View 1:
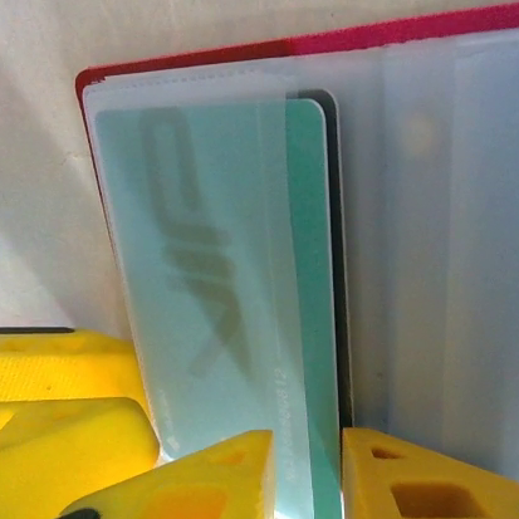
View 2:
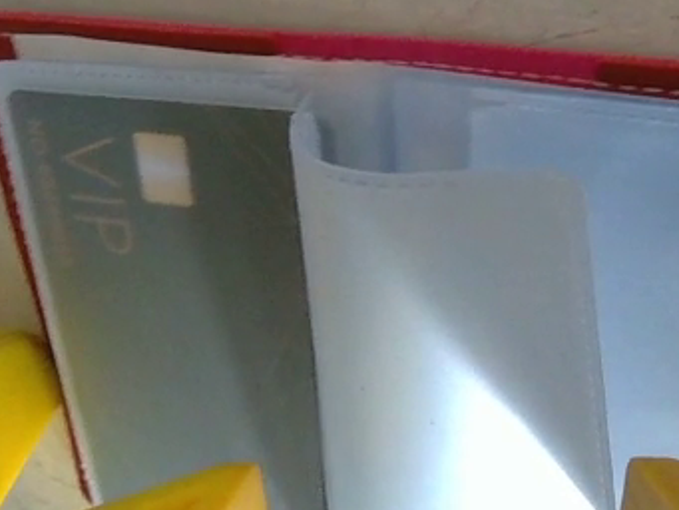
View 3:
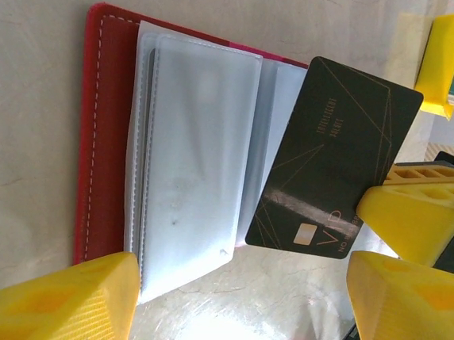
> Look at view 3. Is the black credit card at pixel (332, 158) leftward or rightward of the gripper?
right
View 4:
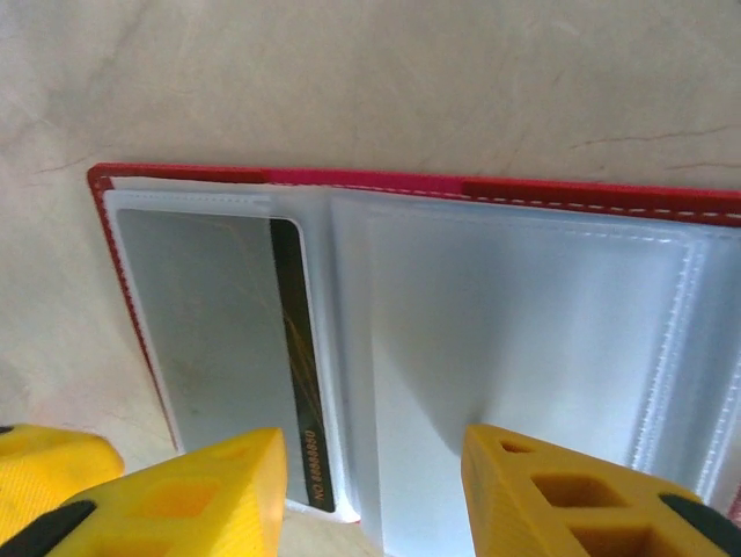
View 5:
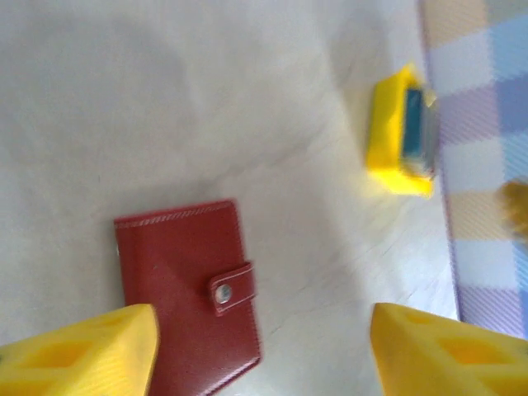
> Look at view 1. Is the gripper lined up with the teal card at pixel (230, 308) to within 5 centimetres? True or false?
true
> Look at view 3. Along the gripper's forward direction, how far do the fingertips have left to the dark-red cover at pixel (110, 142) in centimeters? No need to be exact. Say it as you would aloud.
two centimetres
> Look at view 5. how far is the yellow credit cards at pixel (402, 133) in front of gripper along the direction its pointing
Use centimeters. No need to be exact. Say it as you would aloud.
twenty-seven centimetres
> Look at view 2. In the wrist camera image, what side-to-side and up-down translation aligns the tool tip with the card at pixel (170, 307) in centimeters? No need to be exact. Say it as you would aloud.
left: four centimetres / up: zero centimetres
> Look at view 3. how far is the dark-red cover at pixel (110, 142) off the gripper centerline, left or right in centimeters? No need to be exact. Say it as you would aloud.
left: four centimetres
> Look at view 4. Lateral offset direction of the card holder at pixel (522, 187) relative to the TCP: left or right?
right
